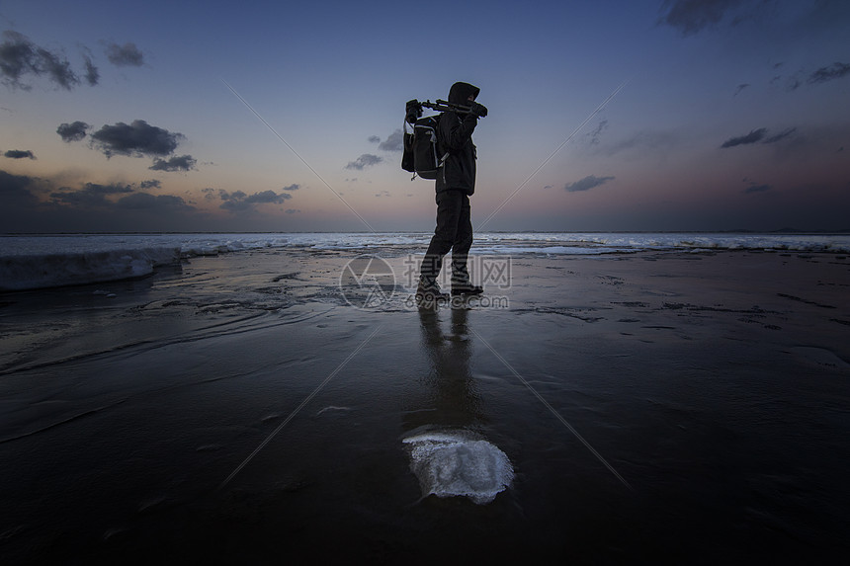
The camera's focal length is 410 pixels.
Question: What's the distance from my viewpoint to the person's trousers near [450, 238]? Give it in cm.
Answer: The person's trousers near [450, 238] sits about 326.5 cm away.

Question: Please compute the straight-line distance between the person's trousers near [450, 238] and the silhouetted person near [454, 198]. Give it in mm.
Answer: Roughly 319 mm in a straight line.

